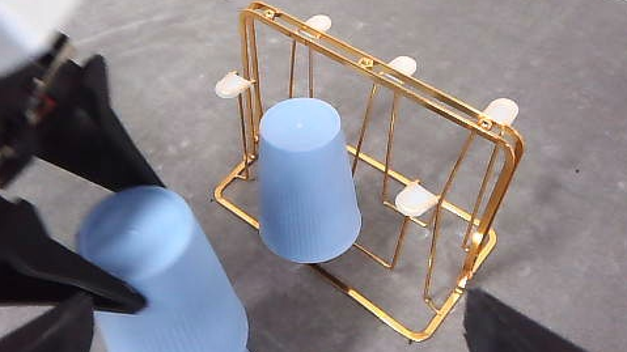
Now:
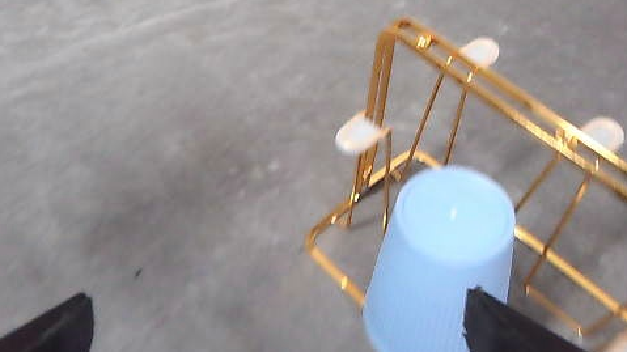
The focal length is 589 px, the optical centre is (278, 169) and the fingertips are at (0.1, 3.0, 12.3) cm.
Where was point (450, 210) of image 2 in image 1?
[297, 123]
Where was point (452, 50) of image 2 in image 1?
[297, 22]
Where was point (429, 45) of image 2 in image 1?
[275, 16]
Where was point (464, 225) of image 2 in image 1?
[305, 129]
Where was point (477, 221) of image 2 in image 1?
[314, 124]
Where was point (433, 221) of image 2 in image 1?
[286, 130]
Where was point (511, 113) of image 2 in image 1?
[333, 53]
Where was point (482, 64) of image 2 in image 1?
[319, 30]
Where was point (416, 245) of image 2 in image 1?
[274, 144]
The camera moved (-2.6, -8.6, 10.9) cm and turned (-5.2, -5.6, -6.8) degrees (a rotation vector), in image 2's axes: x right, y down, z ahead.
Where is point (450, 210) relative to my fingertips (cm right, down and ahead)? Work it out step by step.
In image 1: (297, 123)
Lens distortion: small
With the camera's turn undone = (297, 123) rotated by (5.2, 5.6, 6.8) degrees = (364, 74)
Disparity in y = 74 - 210 = -136 px
Pixels from centre = 74 - 169 = -95 px
Depth = (focal length × move down - pixels from centre × move ahead) / disparity = (589 × (-8.6) - (-95) × 10.9) / (-136) = (-5065.4 - (-1035.5)) / (-136) = -4029.9 / (-136) = 29.6 cm
Right of the camera = (x - centre x) × depth / focal length = (450 - 278) × 29.6 / 589 = 8.6 cm
Down from the camera = (y - centre y) × depth / focal length = (210 - 169) × 29.6 / 589 = 2.1 cm
Offset = (right, down, depth) - fingertips = (8.6, 2.1, 29.6) - (0.1, 3.0, 12.3) = (8.5, -0.9, 17.3) cm
Would closing now pinch that exact spot? no
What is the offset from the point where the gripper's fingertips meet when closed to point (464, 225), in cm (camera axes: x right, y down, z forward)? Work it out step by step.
In image 1: (305, 129)
Lens distortion: small
With the camera's turn undone = (305, 129) rotated by (5.2, 5.6, 6.8) degrees = (371, 81)
Disparity in y = 81 - 225 = -144 px
Pixels from centre = 81 - 169 = -88 px
Depth = (focal length × move down - pixels from centre × move ahead) / disparity = (589 × (-8.6) - (-88) × 10.9) / (-144) = (-5065.4 - (-959.2)) / (-144) = -4106.2 / (-144) = 28.5 cm
Right of the camera = (x - centre x) × depth / focal length = (464 - 278) × 28.5 / 589 = 9.0 cm
Down from the camera = (y - centre y) × depth / focal length = (225 - 169) × 28.5 / 589 = 2.7 cm
Offset = (right, down, depth) - fingertips = (9.0, 2.7, 28.5) - (0.1, 3.0, 12.3) = (8.9, -0.3, 16.2) cm
Would closing now pinch that exact spot? no
